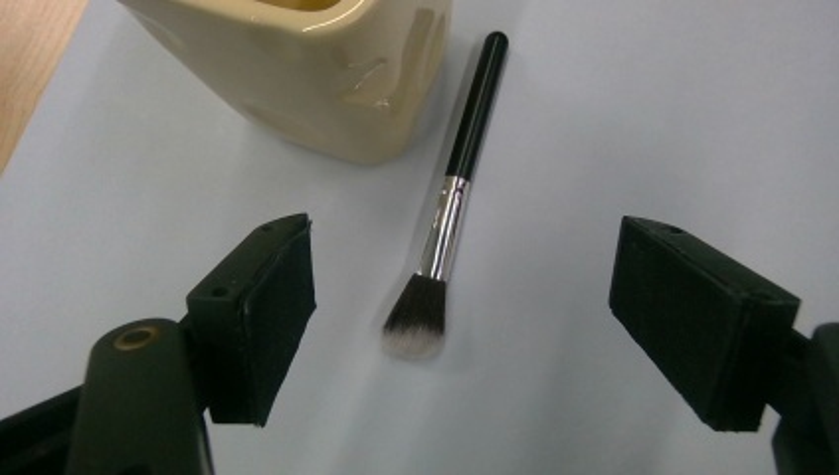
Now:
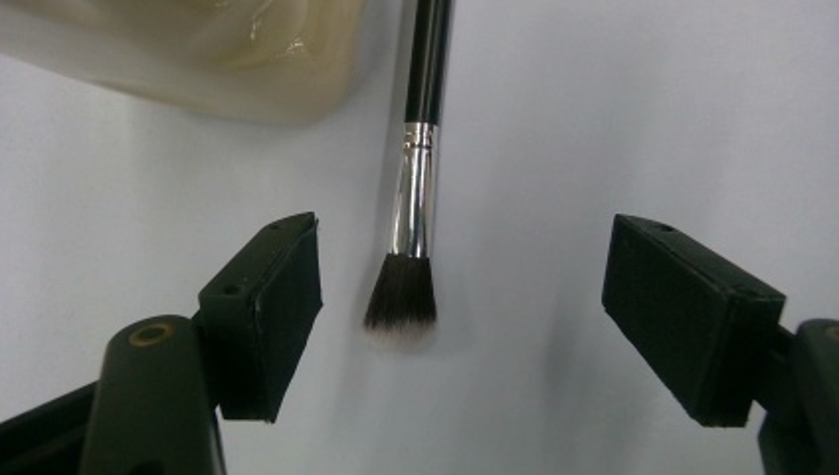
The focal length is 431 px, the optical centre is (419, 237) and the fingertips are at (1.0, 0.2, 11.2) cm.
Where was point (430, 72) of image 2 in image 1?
[471, 140]
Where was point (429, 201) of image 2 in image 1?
[455, 234]
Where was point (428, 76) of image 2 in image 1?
[469, 143]
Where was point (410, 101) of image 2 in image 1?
[451, 162]
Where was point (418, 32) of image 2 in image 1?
[466, 114]
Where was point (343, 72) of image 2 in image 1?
[406, 132]
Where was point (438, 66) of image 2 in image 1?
[478, 136]
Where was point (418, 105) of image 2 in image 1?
[457, 165]
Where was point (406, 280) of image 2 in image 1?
[424, 296]
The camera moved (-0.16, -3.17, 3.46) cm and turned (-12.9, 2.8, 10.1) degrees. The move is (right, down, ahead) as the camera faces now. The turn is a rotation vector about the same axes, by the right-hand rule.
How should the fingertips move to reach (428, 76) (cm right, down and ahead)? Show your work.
Match in image 1: (469, 143)
Lens distortion: small
With the camera's turn undone = (469, 143) rotated by (12.9, -2.8, -10.1) degrees = (423, 29)
Parallax in y = 29 - 76 = -47 px
Pixels from centre = 29 - 237 = -208 px
Depth = (focal length * move down - pixels from centre * move ahead) / parallax = (431 * (-3.17) - (-208) * 3.46) / (-47) = (-1366.27 - (-719.68)) / (-47) = -646.59 / (-47) = 13.8 cm
Right of the camera = (x - centre x) * depth / focal length = (428 - 419) * 13.8 / 431 = 0.3 cm
Down from the camera = (y - centre y) * depth / focal length = (76 - 237) * 13.8 / 431 = -5.2 cm
Offset = (right, down, depth) - fingertips = (0.3, -5.2, 13.8) - (1.0, 0.2, 11.2) = (-0.7, -5.4, 2.6) cm
Between the fingers? no
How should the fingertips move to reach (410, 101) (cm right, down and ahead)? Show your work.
Match in image 1: (451, 162)
Lens distortion: small
With the camera's turn undone = (451, 162) rotated by (12.9, -2.8, -10.1) degrees = (408, 54)
Parallax in y = 54 - 101 = -47 px
Pixels from centre = 54 - 237 = -183 px
Depth = (focal length * move down - pixels from centre * move ahead) / parallax = (431 * (-3.17) - (-183) * 3.46) / (-47) = (-1366.27 - (-633.18)) / (-47) = -733.09 / (-47) = 15.6 cm
Right of the camera = (x - centre x) * depth / focal length = (410 - 419) * 15.6 / 431 = -0.3 cm
Down from the camera = (y - centre y) * depth / focal length = (101 - 237) * 15.6 / 431 = -4.9 cm
Offset = (right, down, depth) - fingertips = (-0.3, -4.9, 15.6) - (1.0, 0.2, 11.2) = (-1.3, -5.1, 4.4) cm
Between the fingers? no
